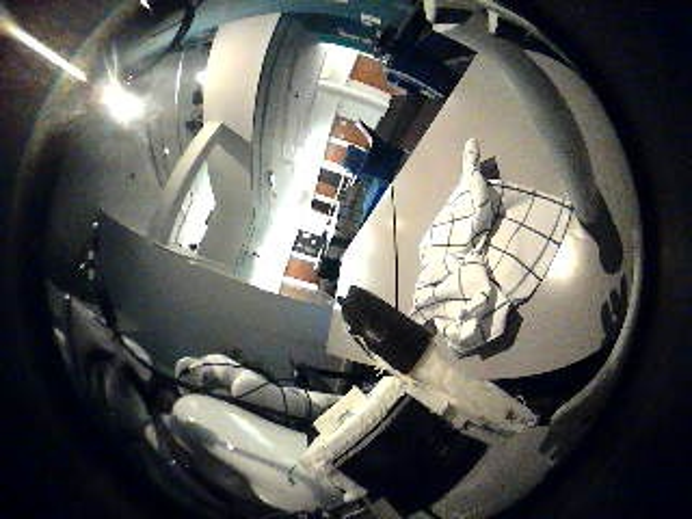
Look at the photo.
Taking the cloth at x=474, y=260 as the reference, how far behind it is point x=424, y=169 in depth? Report lengths in meters. No need to be exact. Number only.

0.32

Give me the direct distance from point x=448, y=323 to the cloth at x=474, y=260. Report lengths in meters. No need to be exact. Number only.

0.11

Estimate the camera's range to point x=420, y=161. Report lengths in meters. No need to be exact. Number only.

0.57

Calculate the distance from point x=301, y=398 to point x=331, y=327. Report lengths in meters. No need to be exact. Number only.

0.76

Can you tell if point x=251, y=154 is closer to the camera than point x=301, y=398? Yes or no?

No.

What's the distance from my viewpoint to point x=331, y=327? Report lengths in meters. No need to be exact. Number only.

1.10

How far is it from point x=420, y=161 over to point x=478, y=301? Report lengths in meters. No need to be exact. Number only.

0.62

